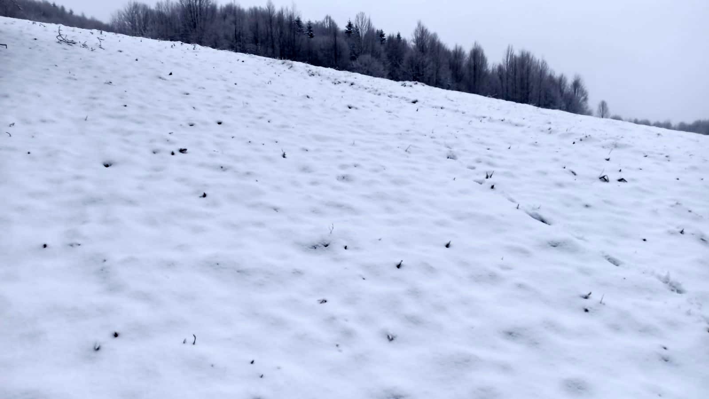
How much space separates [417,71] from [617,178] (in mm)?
45777

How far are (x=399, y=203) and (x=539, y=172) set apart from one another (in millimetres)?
3786

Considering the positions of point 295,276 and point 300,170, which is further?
point 300,170

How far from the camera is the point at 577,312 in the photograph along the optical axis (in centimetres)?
406

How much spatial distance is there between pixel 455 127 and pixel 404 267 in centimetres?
739

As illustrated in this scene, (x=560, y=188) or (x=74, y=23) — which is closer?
(x=560, y=188)

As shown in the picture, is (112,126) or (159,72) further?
(159,72)

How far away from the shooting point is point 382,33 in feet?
209

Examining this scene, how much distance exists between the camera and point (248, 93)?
10.8 meters

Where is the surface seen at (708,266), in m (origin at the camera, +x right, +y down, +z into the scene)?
(4.94, 0.93, 5.04)

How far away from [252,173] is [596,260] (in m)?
5.47

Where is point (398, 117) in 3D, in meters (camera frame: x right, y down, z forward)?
(1.35, -2.51, 11.13)

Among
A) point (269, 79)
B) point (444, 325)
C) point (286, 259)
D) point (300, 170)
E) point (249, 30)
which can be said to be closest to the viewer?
point (444, 325)

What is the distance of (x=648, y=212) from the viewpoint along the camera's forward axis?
6.42m

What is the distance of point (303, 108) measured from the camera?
34.5 ft

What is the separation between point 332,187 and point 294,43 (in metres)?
50.0

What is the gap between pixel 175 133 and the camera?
737 centimetres

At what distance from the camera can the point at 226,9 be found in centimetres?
6094

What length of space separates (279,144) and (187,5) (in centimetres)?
5598

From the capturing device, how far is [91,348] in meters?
3.11

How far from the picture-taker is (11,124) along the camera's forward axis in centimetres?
645

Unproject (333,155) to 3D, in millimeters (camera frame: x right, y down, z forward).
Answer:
(-437, -921, 7578)

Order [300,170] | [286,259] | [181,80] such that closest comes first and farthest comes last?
[286,259], [300,170], [181,80]
